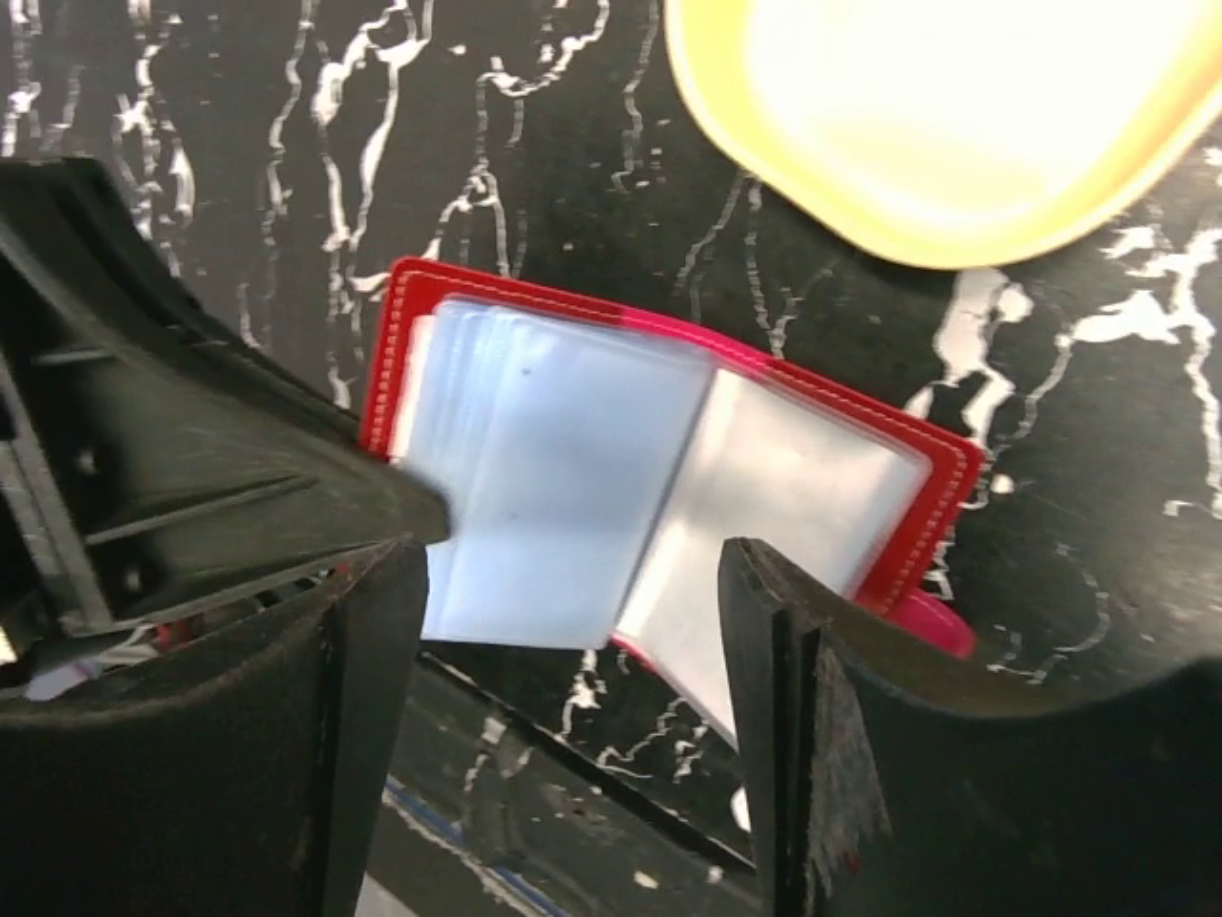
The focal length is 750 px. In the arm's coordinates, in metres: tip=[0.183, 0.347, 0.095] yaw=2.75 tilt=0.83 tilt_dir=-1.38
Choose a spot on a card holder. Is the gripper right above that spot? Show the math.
Card holder: at (600, 440)
Where the gripper would land: (703, 481)
Gap right in the picture ≈ -0.021 m
Gap up in the picture ≈ 0.013 m
Picture right, in the arm's axes = (cos(yaw), sin(yaw)) = (cos(2.75), sin(2.75)) = (-0.924, 0.382)
Picture up, in the arm's axes = (-sin(yaw), cos(yaw)) = (-0.382, -0.924)
Move = gap right · picture right + gap up · picture up = -0.021 · (-0.924, 0.382) + 0.013 · (-0.382, -0.924) = (0.014, -0.020) m
Goal = tip + move = (0.183, 0.347) + (0.014, -0.020) = (0.197, 0.327) m
Length of the move = √(0.014² + (-0.020)²) = 0.024 m
Lined up (within 0.02 m)? 0.024 ≥ 0.02, so no
